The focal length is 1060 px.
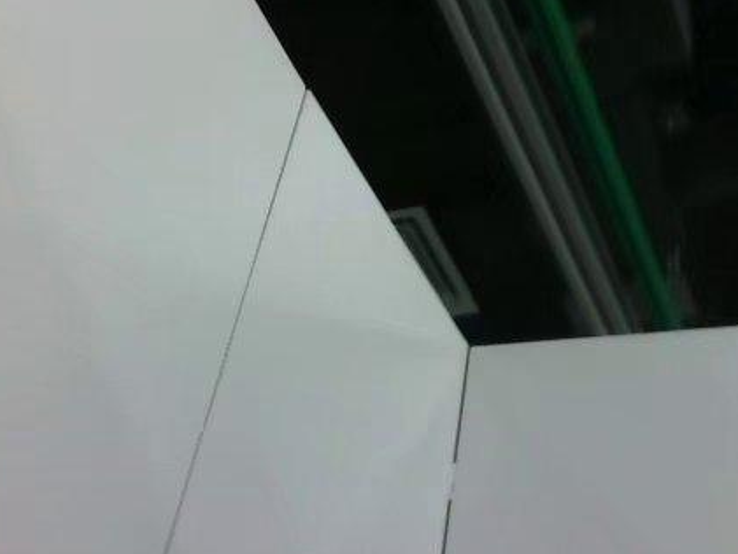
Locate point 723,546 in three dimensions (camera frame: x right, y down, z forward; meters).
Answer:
(0.330, 0.252, 1.003)

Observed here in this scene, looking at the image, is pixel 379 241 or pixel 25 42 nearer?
pixel 25 42

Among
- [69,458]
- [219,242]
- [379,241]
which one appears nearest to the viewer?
[69,458]

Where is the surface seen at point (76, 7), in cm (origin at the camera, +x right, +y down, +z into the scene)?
(-19.4, -17.9, 71.6)

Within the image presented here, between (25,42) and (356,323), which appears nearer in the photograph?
(25,42)

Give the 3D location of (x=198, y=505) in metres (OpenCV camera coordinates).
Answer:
(-0.119, 0.161, 0.746)

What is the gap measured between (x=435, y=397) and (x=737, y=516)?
332 millimetres

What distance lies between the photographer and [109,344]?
68.6 cm

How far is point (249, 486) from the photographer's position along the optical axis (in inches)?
31.89

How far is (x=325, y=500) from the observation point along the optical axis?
912 millimetres

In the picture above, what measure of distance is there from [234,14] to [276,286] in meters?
0.237

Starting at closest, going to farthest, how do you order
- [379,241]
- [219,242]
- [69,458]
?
[69,458] < [219,242] < [379,241]

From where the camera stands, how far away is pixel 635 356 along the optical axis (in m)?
1.192

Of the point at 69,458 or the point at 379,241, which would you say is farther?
the point at 379,241

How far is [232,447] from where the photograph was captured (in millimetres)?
798

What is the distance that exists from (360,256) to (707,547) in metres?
0.434

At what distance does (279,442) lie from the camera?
86.5 cm

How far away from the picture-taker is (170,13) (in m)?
0.826

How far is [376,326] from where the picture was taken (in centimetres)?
108.2

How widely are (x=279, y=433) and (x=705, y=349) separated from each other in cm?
53.0

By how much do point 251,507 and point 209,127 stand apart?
11.83 inches

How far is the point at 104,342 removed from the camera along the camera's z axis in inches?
26.81

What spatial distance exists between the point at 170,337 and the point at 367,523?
318 mm
